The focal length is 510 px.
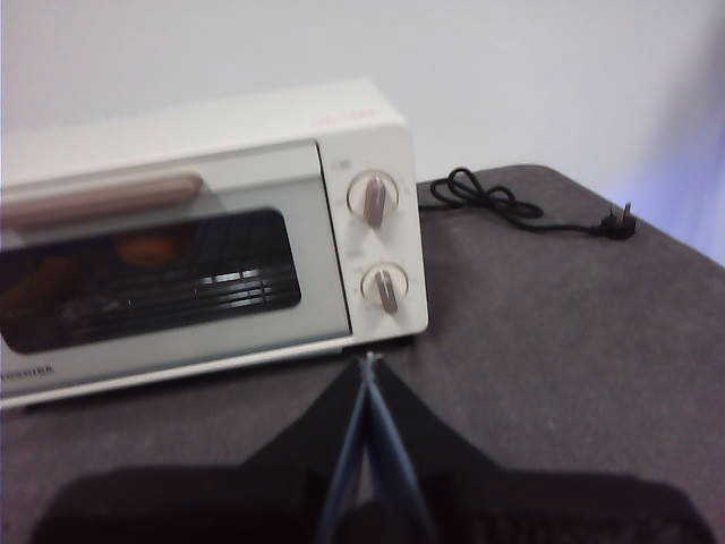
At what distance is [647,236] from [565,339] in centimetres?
22.5

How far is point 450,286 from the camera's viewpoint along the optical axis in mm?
535

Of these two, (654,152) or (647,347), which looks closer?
(647,347)

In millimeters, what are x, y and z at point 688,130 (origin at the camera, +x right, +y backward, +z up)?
(529, -858, 234)

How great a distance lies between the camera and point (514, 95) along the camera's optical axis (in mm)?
778

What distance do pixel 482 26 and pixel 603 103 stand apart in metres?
0.24

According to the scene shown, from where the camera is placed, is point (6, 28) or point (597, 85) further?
point (597, 85)

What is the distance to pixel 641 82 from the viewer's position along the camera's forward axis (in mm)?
804

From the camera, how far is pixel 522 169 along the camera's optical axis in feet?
2.69

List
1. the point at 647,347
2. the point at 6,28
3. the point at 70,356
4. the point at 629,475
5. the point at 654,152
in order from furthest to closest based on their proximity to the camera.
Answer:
the point at 654,152 → the point at 6,28 → the point at 647,347 → the point at 70,356 → the point at 629,475

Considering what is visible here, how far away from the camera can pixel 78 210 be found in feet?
1.03

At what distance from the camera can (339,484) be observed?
84 millimetres

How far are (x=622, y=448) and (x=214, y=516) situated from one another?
347mm

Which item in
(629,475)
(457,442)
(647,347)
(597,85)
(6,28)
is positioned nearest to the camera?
(457,442)

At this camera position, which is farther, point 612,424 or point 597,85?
point 597,85

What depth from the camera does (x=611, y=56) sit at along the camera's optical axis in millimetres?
775

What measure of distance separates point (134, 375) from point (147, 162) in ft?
0.58

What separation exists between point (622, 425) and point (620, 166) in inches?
25.17

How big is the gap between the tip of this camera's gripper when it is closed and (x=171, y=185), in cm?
23.7

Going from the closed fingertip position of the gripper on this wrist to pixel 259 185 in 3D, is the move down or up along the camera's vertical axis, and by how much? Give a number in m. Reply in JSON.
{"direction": "up", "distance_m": 0.084}

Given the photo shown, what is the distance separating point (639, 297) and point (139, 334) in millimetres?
436

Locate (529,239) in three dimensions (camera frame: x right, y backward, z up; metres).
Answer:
(0.187, -0.606, 0.036)

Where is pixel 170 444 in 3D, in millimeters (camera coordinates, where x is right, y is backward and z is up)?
(-149, -381, -130)

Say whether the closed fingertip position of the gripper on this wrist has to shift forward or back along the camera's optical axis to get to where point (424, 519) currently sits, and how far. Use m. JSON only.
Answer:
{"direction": "back", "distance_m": 0.062}

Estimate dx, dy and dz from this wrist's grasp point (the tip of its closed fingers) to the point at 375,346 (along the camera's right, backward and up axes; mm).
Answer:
(4, -325, -42)

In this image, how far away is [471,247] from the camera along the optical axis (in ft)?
1.99

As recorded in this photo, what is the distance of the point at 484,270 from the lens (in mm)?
556
